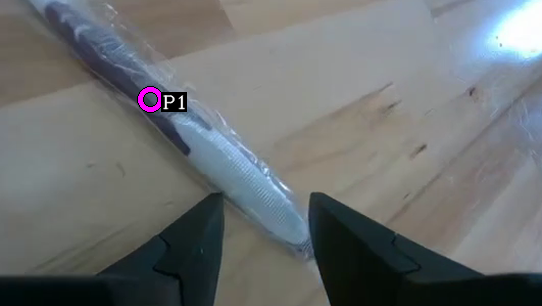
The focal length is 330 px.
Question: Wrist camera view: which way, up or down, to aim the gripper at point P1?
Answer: Needs to go up.

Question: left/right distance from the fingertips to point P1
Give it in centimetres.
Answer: 3.6 cm left, more or less.

